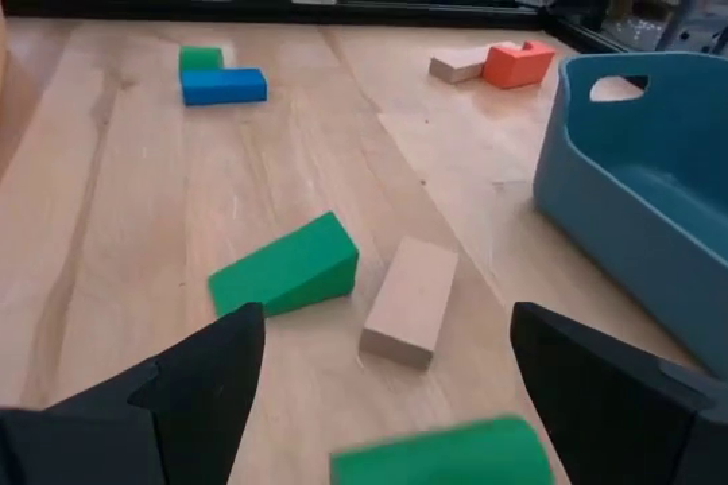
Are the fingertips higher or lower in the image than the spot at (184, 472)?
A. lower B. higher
B. higher
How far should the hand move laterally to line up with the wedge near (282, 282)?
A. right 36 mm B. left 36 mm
B. left 36 mm
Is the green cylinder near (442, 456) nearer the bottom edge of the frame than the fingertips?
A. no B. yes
B. yes
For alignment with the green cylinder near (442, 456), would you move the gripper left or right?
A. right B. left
A. right
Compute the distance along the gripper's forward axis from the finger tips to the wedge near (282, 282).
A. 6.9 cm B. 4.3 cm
A. 6.9 cm
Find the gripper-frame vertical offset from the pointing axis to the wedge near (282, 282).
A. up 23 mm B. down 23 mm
B. down 23 mm
